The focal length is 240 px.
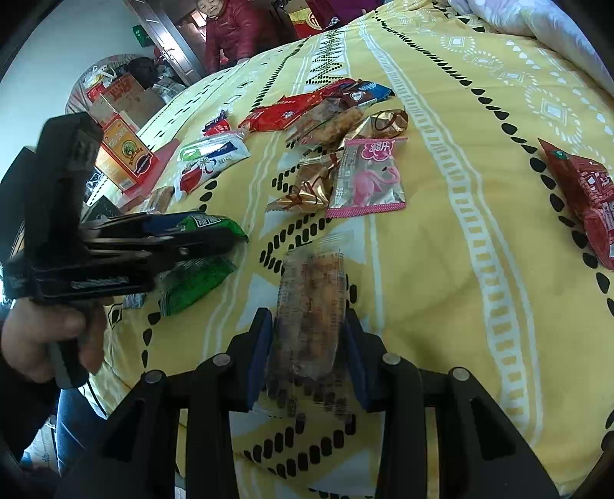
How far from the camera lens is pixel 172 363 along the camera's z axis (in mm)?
134

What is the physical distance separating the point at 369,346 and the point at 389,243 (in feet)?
0.22

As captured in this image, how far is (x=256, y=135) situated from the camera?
0.29m

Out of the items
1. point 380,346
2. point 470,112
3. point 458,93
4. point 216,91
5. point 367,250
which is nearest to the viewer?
point 380,346

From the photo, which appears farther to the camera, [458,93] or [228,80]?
[228,80]

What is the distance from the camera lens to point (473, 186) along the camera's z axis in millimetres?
126

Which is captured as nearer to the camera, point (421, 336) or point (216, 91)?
point (421, 336)

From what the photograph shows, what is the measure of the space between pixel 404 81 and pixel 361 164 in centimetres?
20.1

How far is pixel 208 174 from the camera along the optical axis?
0.848 ft

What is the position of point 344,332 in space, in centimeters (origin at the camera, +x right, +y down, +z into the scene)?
(1.7, 3.5, 10.4)

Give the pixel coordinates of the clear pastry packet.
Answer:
[309, 307]

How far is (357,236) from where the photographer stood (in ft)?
0.47

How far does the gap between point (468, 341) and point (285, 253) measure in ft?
0.40

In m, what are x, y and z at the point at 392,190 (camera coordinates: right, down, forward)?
(0.055, -0.043, 0.143)

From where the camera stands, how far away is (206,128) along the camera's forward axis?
0.36 metres

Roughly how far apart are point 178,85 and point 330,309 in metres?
2.36

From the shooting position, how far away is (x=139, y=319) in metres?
0.17

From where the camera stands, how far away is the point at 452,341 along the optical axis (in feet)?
0.30
